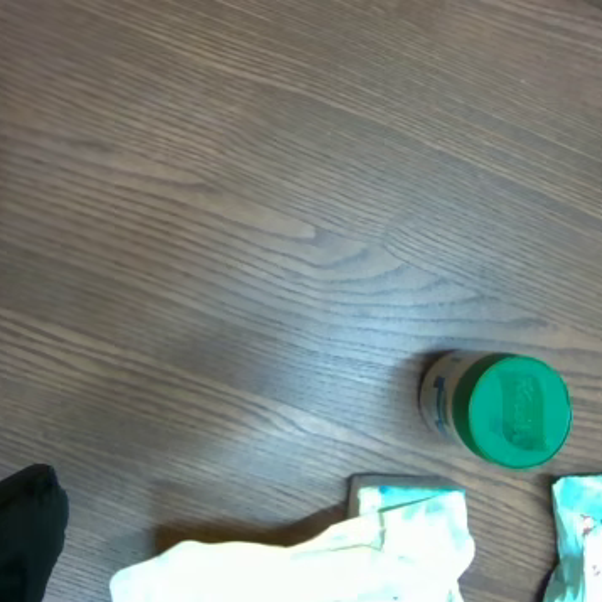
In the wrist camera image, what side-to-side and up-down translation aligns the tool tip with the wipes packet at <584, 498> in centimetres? right by 18.1 and down by 22.4
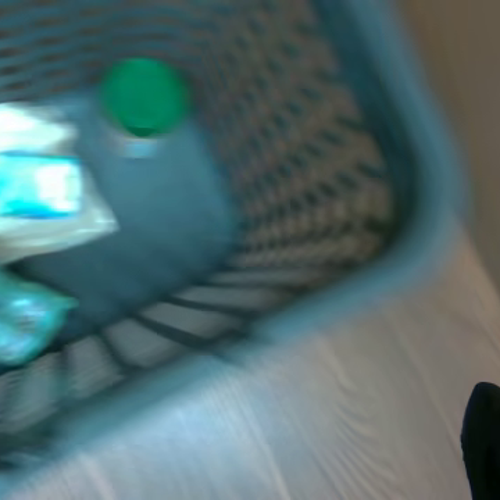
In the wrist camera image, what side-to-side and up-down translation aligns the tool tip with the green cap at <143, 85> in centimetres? left by 5.3 and up by 2.9
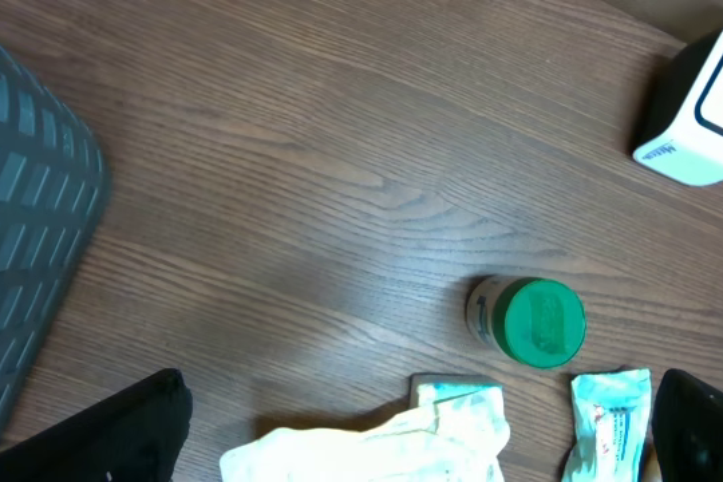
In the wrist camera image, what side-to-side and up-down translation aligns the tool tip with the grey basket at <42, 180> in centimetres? left by 19.1 and up by 0.1
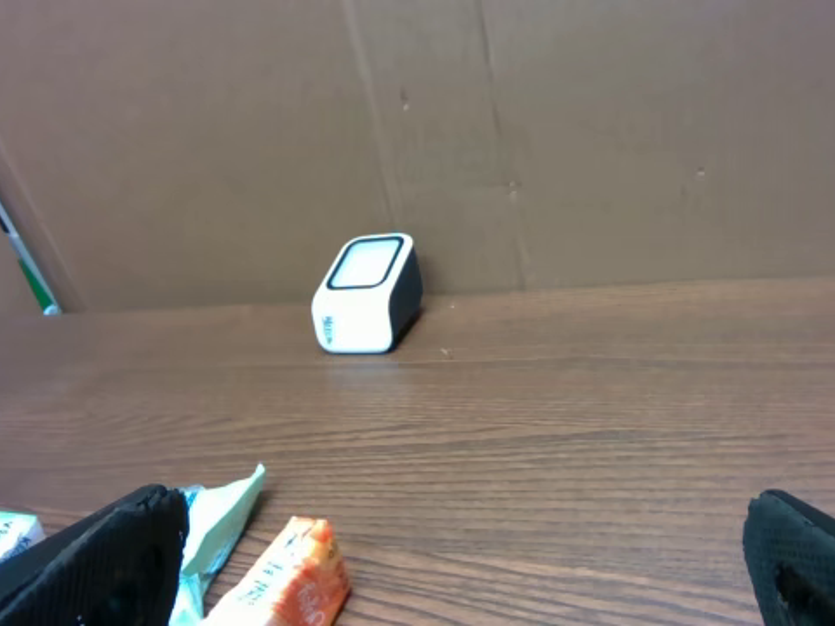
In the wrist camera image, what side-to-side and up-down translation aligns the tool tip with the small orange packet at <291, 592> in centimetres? left by 8.9 and down by 16.1
